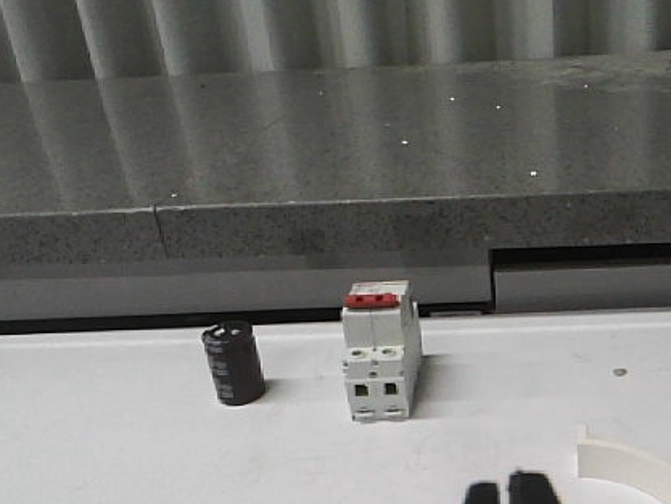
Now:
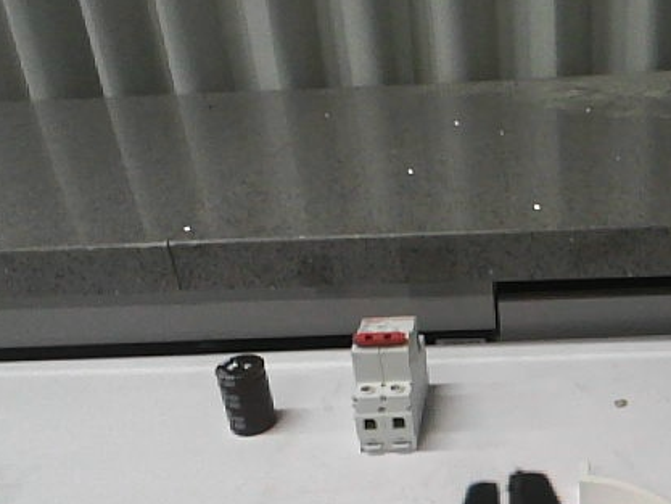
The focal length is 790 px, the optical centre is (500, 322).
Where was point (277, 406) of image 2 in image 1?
[266, 376]
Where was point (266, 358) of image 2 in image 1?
[255, 328]
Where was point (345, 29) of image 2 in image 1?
[339, 9]
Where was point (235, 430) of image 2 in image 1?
[222, 399]
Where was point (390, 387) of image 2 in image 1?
[381, 351]
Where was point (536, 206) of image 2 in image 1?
[533, 173]
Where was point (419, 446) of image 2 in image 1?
[411, 414]
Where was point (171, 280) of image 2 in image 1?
[157, 248]
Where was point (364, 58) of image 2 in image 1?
[359, 39]
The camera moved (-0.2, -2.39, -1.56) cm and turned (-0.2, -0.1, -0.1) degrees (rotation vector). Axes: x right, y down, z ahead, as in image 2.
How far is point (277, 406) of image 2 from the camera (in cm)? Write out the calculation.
Same point in image 1: (266, 376)
Lens distortion: small
With the camera's turn undone = (266, 376) rotated by (0.2, 0.1, 0.1) degrees = (267, 373)
Parallax in y = 373 - 406 = -33 px
Pixels from centre = 373 - 322 = 51 px
Depth = (focal length · move down - pixels from centre · move ahead) / parallax = (790 · (-2.39) - 51 · (-1.56)) / (-33) = (-1888.1 - (-79.56)) / (-33) = -1808.54 / (-33) = 54.8 cm
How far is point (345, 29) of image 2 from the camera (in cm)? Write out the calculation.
Same point in image 1: (339, 9)
Lens distortion: small
With the camera's turn undone = (339, 9) rotated by (0.2, 0.1, 0.1) degrees = (341, 6)
Parallax in y = 6 - 29 = -23 px
Pixels from centre = 6 - 322 = -316 px
Depth = (focal length · move down - pixels from centre · move ahead) / parallax = (790 · (-2.39) - (-316) · (-1.56)) / (-23) = (-1888.1 - 492.96) / (-23) = -2381.06 / (-23) = 103.5 cm
